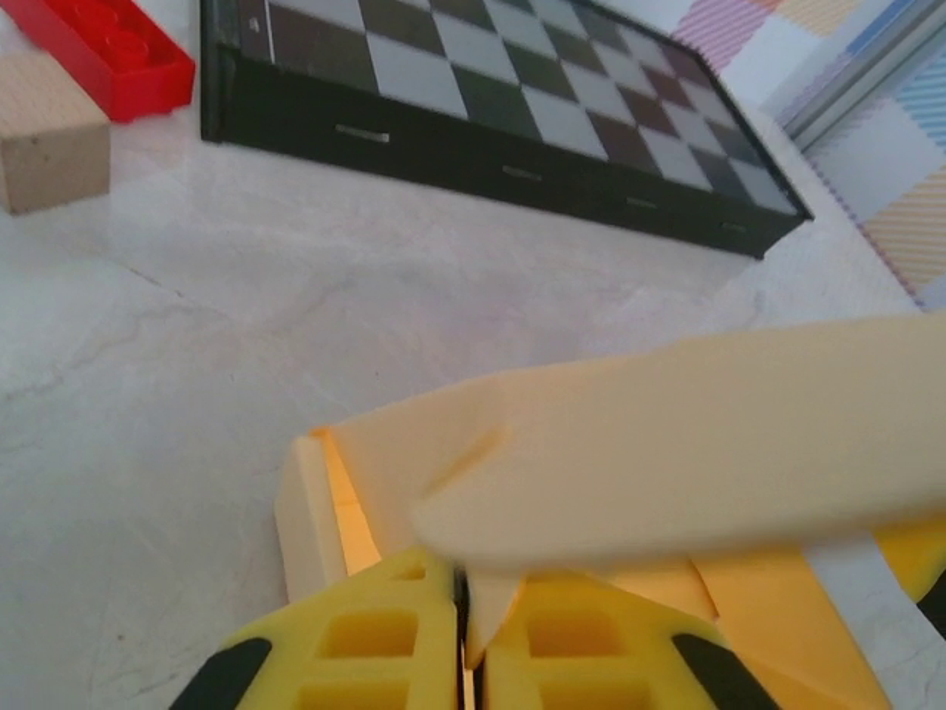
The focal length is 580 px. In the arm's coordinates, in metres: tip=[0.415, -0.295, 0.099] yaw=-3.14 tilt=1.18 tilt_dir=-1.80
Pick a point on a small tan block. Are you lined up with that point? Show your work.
Small tan block: at (53, 129)
Where the gripper would land if it went straight down: (469, 576)
Gap right in the image ~ -0.105 m
Gap up in the image ~ 0.119 m
Image right, in the arm's axes = (cos(yaw), sin(yaw)) = (cos(-3.14), sin(-3.14)) = (-1.000, -0.002)
Image up, in the arm's axes = (-sin(yaw), cos(yaw)) = (0.002, -1.000)
Move = gap right * image right + gap up * image up = -0.105 * (-1.000, -0.002) + 0.119 * (0.002, -1.000) = (0.105, -0.119) m
Target = tip + move = (0.415, -0.295) + (0.105, -0.119) = (0.520, -0.414) m
Distance to move = sqrt(0.105**2 + (-0.119)**2) = 0.159 m
Lined up (within 0.02 m)? 0.159 >= 0.02, so no
